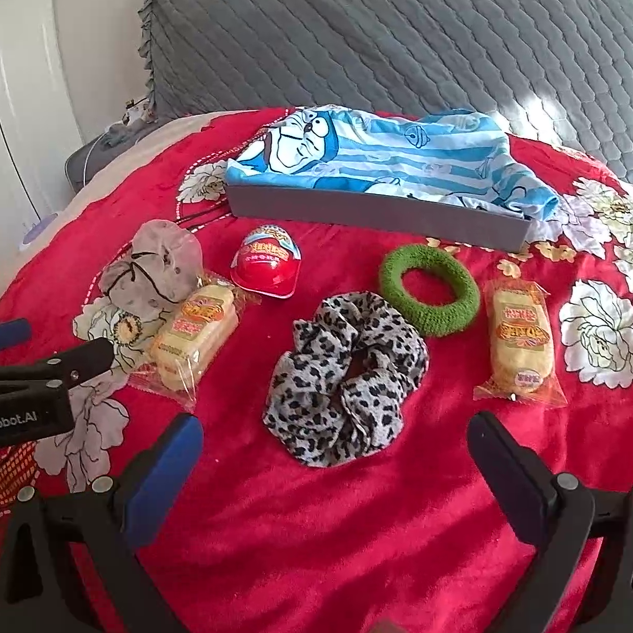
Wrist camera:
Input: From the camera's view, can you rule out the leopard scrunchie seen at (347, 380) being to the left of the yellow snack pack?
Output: Yes
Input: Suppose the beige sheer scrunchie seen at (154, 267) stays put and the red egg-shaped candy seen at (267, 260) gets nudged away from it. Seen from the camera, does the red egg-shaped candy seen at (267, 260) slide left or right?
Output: Right
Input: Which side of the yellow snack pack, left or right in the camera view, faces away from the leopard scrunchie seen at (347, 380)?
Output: Left
